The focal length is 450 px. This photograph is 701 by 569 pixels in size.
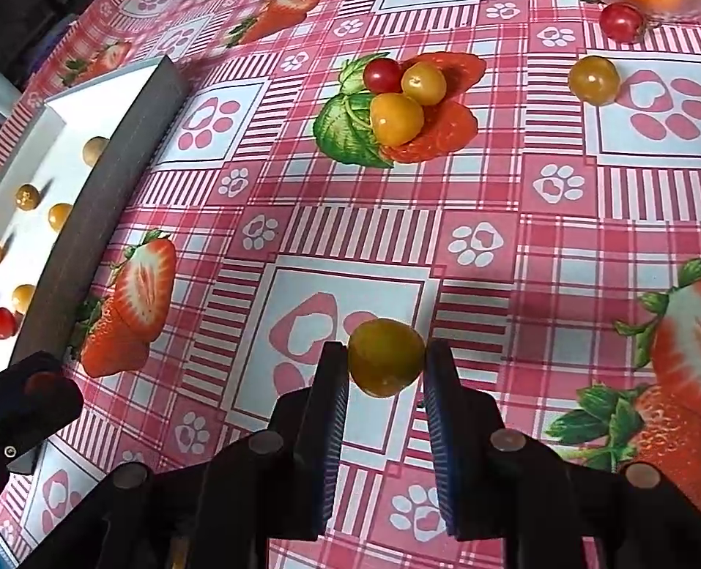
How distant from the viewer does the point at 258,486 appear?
0.239 ft

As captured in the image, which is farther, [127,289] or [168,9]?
[168,9]

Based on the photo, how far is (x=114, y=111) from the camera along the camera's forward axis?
327 mm

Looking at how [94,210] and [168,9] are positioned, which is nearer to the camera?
[94,210]

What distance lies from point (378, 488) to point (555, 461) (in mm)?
76

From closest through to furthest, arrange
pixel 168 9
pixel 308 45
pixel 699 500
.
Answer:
pixel 699 500 → pixel 308 45 → pixel 168 9

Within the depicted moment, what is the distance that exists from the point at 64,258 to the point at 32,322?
42 millimetres

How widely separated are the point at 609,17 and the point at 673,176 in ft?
0.295

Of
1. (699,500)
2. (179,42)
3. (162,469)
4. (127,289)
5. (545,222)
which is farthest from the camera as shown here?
(179,42)

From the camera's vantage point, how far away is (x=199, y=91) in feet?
0.941

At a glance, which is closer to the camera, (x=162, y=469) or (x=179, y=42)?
(x=162, y=469)

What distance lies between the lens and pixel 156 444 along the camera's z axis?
0.580 feet

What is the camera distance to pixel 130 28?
16.92 inches

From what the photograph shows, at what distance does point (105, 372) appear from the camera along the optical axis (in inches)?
8.12

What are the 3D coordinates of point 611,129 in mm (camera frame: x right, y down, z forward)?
(106, -62, 153)

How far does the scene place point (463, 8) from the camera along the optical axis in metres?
0.220

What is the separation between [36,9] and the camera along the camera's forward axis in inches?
47.78

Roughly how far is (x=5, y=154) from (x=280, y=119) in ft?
1.136

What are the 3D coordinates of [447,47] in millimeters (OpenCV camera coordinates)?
(50, -124, 209)

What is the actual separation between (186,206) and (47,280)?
9.4cm

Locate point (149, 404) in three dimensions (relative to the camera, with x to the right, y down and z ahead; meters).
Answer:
(-0.092, 0.056, 0.187)

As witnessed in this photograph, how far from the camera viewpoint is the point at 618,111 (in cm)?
15.4

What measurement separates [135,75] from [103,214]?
12.7 cm
